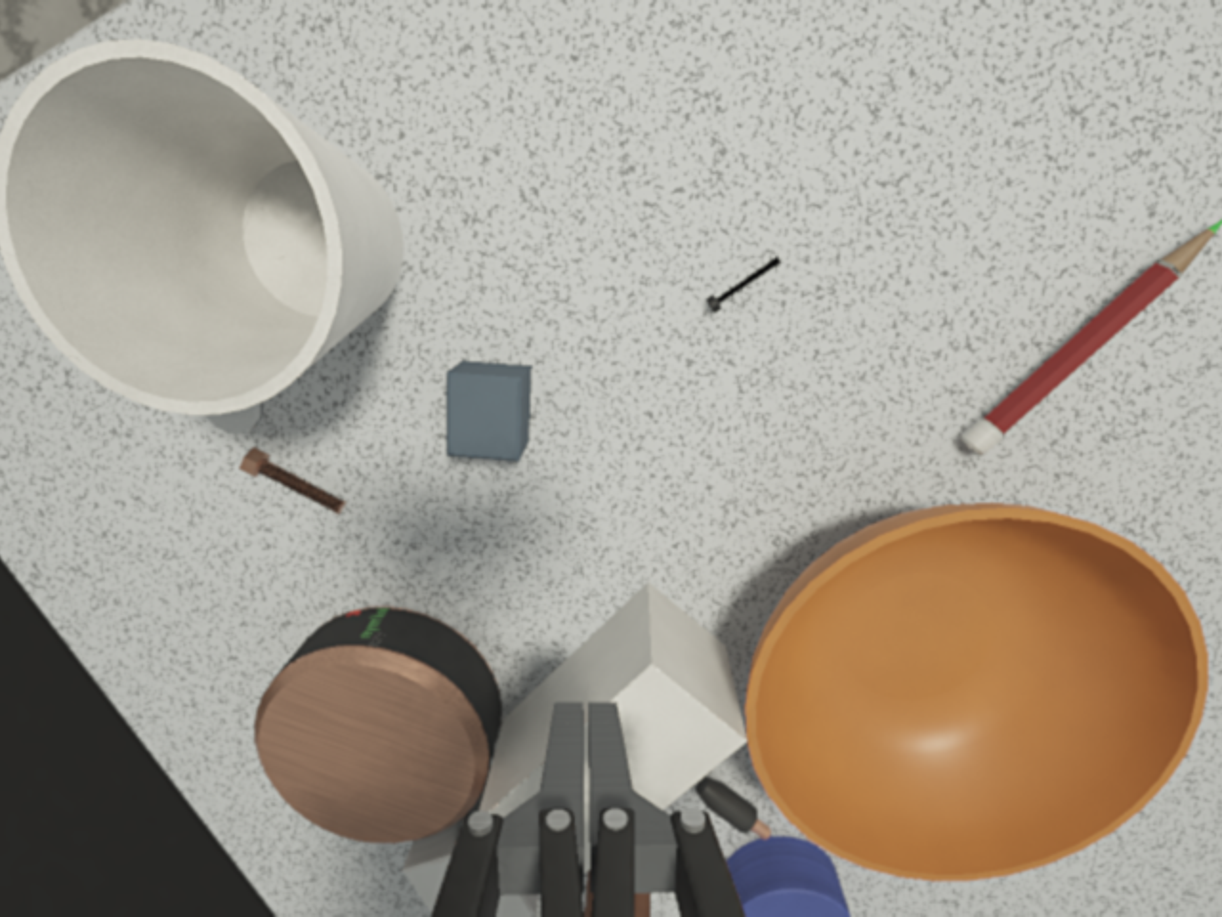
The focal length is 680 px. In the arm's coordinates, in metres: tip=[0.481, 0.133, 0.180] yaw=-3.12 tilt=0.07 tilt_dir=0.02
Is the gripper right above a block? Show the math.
Block: pixel (653, 698)
Where the gripper would land: (600, 570)
Offset right in the image ≈ 0.019 m
Offset up in the image ≈ -0.015 m
Image right, in the arm's axes = (cos(yaw), sin(yaw)) = (cos(-3.12), sin(-3.12)) = (-1.000, -0.022)
Image up, in the arm's axes = (-sin(yaw), cos(yaw)) = (0.022, -1.000)
Move = offset right * image right + offset up * image up = 0.019 * (-1.000, -0.022) + (-0.015) * (0.022, -1.000) = (-0.019, 0.015) m
Target = tip + move = (0.481, 0.133) + (-0.019, 0.015) = (0.462, 0.148) m
Distance to move = sqrt((-0.019)^2 + 0.015^2) = 0.024 m
Lined up (within 0.02 m)? 0.024 >= 0.02, so no
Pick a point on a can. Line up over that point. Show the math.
Can: pixel (380, 726)
Where the gripper would land: (600, 570)
Offset right in the image ≈ -0.074 m
Offset up in the image ≈ -0.043 m
Image right, in the arm's axes = (cos(yaw), sin(yaw)) = (cos(-3.12), sin(-3.12)) = (-1.000, -0.022)
Image up, in the arm's axes = (-sin(yaw), cos(yaw)) = (0.022, -1.000)
Move = offset right * image right + offset up * image up = -0.074 * (-1.000, -0.022) + (-0.043) * (0.022, -1.000) = (0.073, 0.045) m
Target = tip + move = (0.481, 0.133) + (0.073, 0.045) = (0.554, 0.178) m
Distance to move = sqrt(0.073^2 + 0.045^2) = 0.086 m
Lined up already (within 0.02 m)? 0.086 >= 0.02, so no
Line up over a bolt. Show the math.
Bolt: pixel (741, 285)
Where the gripper would land: (600, 570)
Offset right in the image ≈ 0.044 m
Offset up in the image ≈ 0.102 m
Image right, in the arm's axes = (cos(yaw), sin(yaw)) = (cos(-3.12), sin(-3.12)) = (-1.000, -0.022)
Image up, in the arm's axes = (-sin(yaw), cos(yaw)) = (0.022, -1.000)
Move = offset right * image right + offset up * image up = 0.044 * (-1.000, -0.022) + 0.102 * (0.022, -1.000) = (-0.042, -0.103) m
Target = tip + move = (0.481, 0.133) + (-0.042, -0.103) = (0.439, 0.030) m
Distance to move = sqrt((-0.042)^2 + (-0.103)^2) = 0.111 m
Lined up already (within 0.02 m)? 0.111 >= 0.02, so no
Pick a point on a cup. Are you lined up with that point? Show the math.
Cup: pixel (184, 228)
Where the gripper would land: (600, 570)
Offset right in the image ≈ -0.116 m
Offset up in the image ≈ 0.120 m
Image right, in the arm's axes = (cos(yaw), sin(yaw)) = (cos(-3.12), sin(-3.12)) = (-1.000, -0.022)
Image up, in the arm's axes = (-sin(yaw), cos(yaw)) = (0.022, -1.000)
Move = offset right * image right + offset up * image up = -0.116 * (-1.000, -0.022) + 0.120 * (0.022, -1.000) = (0.119, -0.117) m
Target = tip + move = (0.481, 0.133) + (0.119, -0.117) = (0.600, 0.016) m
Distance to move = sqrt(0.119^2 + (-0.117)^2) = 0.167 m
Lined up (within 0.02 m)? 0.167 >= 0.02, so no
